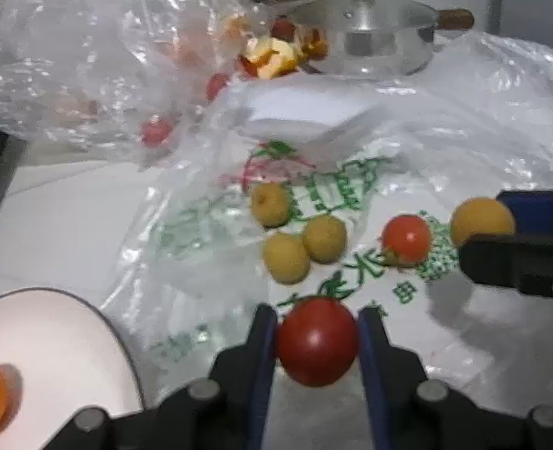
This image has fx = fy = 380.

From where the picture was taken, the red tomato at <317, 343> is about 4.1 inches away.
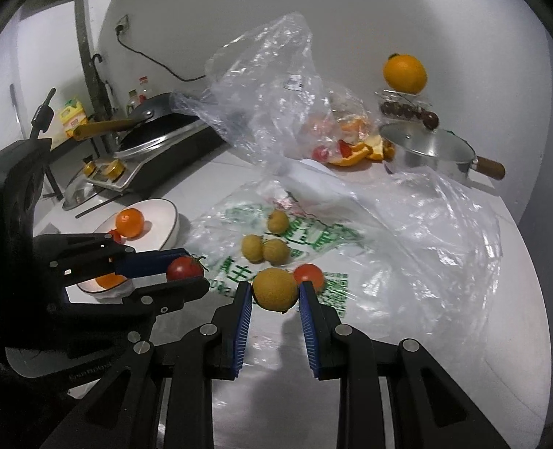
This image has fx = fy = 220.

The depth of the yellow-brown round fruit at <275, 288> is 4.5 inches.
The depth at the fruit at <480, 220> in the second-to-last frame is 4.7 inches.
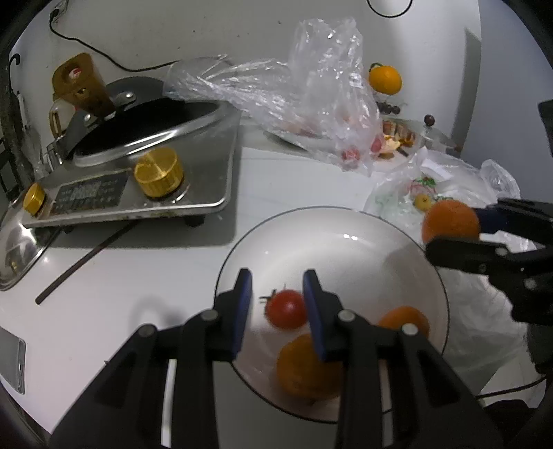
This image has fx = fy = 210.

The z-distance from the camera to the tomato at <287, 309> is 4.9 inches.
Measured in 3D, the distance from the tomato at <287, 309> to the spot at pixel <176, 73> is 14.6 inches.
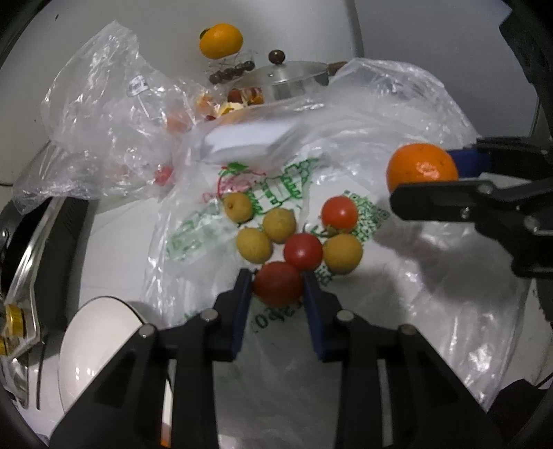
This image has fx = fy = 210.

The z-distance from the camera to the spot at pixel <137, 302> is 6.1 inches.
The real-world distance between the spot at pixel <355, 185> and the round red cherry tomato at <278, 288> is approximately 4.8 inches.
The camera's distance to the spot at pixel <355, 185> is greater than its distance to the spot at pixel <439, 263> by 2.6 inches.
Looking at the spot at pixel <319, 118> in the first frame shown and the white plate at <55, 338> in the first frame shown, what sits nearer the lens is the white plate at <55, 338> in the first frame shown.
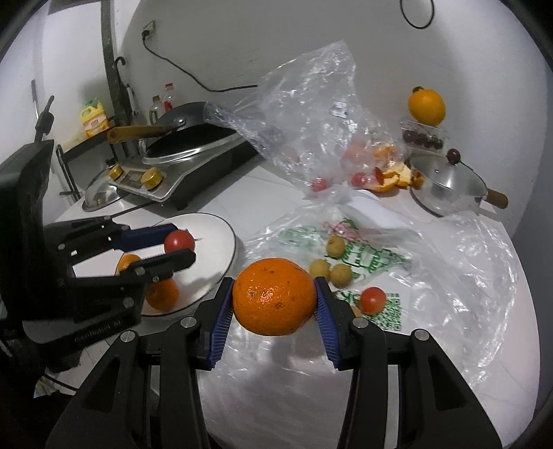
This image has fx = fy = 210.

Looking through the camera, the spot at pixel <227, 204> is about 15.0 inches away.
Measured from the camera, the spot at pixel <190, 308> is 7.4 inches away.
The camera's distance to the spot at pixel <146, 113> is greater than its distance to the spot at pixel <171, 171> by 18.9 inches.
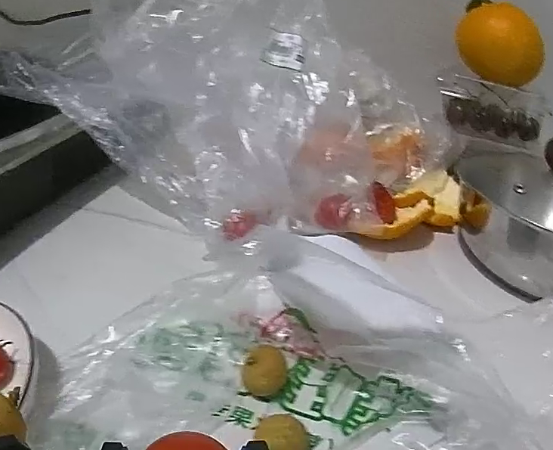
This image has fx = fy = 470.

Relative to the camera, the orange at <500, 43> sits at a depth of 16.0 inches.
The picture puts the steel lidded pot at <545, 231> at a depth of 11.3 inches.
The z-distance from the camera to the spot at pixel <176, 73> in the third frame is 10.1 inches.
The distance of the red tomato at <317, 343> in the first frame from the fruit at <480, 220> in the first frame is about 2.8 inches.
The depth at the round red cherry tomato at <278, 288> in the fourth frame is 4.3 inches.
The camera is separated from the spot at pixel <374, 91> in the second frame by 18.3 inches.
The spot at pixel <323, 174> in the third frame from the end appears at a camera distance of 7.7 inches.
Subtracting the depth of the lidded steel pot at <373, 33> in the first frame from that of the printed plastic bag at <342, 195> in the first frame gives -2.9 inches.
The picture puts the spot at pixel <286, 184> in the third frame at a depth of 11.2 inches.
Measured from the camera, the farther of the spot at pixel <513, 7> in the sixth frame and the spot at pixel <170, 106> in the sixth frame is the spot at pixel <513, 7> in the sixth frame.
